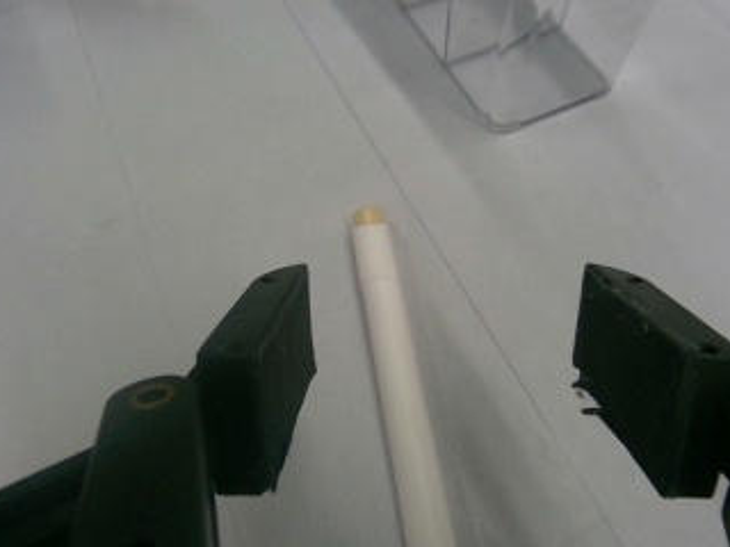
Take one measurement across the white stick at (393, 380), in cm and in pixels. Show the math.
Physical size ≈ 1.3 cm
Edges: (376, 384), (419, 375)
Size in pixels = √((419 − 376)² + (384 − 375)²) = 44 px
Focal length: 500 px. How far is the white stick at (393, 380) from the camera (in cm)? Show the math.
Depth = focal length × physical size / size in pixels = 500 × 1.3 / 44 = 14.8 cm
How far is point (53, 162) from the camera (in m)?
0.194
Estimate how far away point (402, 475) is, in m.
0.135
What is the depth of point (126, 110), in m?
0.205
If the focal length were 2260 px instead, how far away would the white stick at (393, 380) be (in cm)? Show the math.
Depth = focal length × physical size / size in pixels = 2260 × 1.3 / 44 = 66.8 cm
